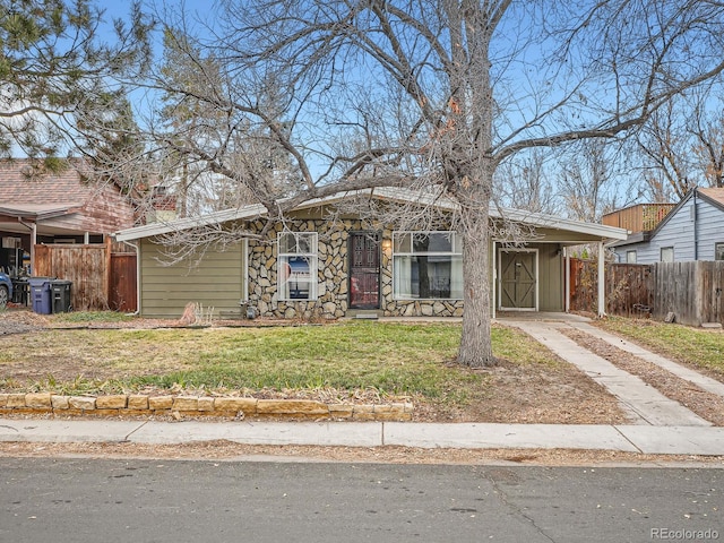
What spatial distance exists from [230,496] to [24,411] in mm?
3754

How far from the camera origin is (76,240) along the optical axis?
23.9 m

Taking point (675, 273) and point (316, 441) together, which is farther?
point (675, 273)

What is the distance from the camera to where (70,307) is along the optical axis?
17156 millimetres

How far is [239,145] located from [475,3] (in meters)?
4.04

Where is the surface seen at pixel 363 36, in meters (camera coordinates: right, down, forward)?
(0.03, -3.49, 8.95)

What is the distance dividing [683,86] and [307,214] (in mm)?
9673

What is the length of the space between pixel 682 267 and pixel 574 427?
11558 mm

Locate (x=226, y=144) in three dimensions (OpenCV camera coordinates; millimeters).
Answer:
(-1906, -1794, 8492)

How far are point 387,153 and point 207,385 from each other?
3994mm

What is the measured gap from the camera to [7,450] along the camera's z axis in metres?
5.78

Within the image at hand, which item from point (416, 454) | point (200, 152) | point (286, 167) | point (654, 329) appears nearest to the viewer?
point (416, 454)

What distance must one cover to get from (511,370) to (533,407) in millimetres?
1692

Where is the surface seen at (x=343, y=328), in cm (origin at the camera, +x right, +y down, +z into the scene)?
(-41, 126, 1330)

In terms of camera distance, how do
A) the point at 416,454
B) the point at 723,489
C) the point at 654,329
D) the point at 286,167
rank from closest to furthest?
the point at 723,489
the point at 416,454
the point at 286,167
the point at 654,329

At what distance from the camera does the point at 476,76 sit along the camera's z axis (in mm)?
8281

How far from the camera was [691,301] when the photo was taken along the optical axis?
15.7 meters

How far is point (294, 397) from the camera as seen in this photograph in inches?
281

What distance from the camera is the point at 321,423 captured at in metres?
6.67

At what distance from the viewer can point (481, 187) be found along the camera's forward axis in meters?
8.69

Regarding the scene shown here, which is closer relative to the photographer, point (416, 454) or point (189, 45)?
point (416, 454)

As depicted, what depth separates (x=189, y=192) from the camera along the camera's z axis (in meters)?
11.2

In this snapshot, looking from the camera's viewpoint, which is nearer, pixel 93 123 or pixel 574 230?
pixel 93 123
